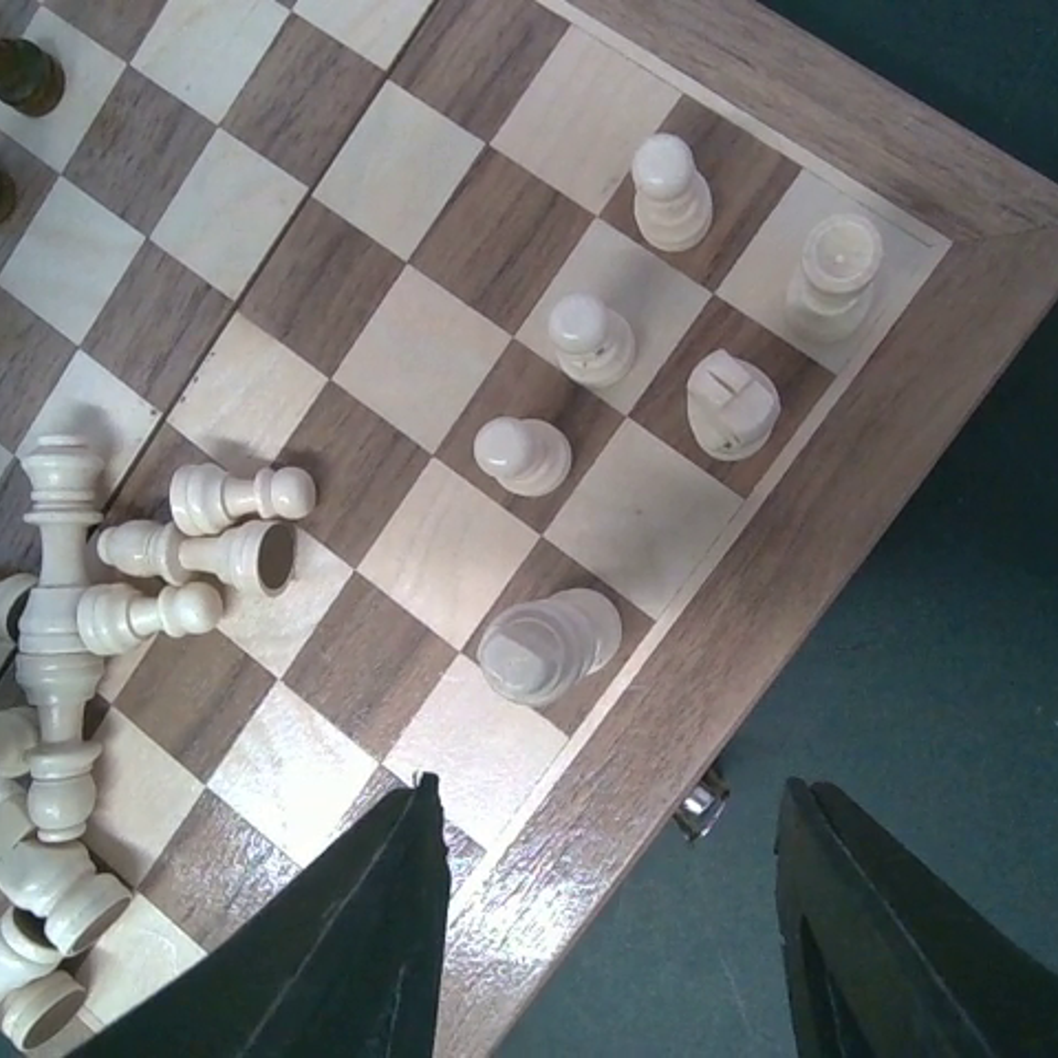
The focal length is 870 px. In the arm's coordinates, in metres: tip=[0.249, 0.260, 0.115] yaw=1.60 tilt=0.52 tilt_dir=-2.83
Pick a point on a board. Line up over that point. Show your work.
Board: pixel (298, 232)
Spot straight below the gripper: (671, 711)
Offset right in the picture ≈ -0.082 m
Offset up in the picture ≈ 0.104 m
Picture right, in the arm's axes = (cos(yaw), sin(yaw)) = (cos(1.60), sin(1.60)) = (-0.029, 1.000)
Picture up, in the arm's axes = (-sin(yaw), cos(yaw)) = (-1.000, -0.029)
Move = offset right × picture right + offset up × picture up = -0.082 × (-0.029, 1.000) + 0.104 × (-1.000, -0.029) = (-0.102, -0.085) m
Target = tip + move = (0.249, 0.260) + (-0.102, -0.085) = (0.147, 0.175) m
Distance to move = √((-0.102)² + (-0.085)²) = 0.133 m
Lined up before moving (within 0.02 m)? 0.133 ≥ 0.02, so no
